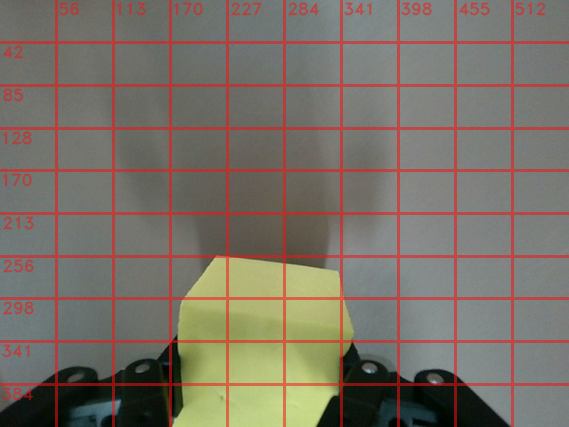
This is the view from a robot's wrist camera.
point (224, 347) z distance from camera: 11.9 cm.
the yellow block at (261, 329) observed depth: 11.8 cm.
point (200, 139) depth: 18.7 cm.
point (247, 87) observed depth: 17.7 cm.
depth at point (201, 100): 18.1 cm.
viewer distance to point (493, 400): 21.1 cm.
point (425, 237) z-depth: 18.9 cm.
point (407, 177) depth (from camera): 18.1 cm.
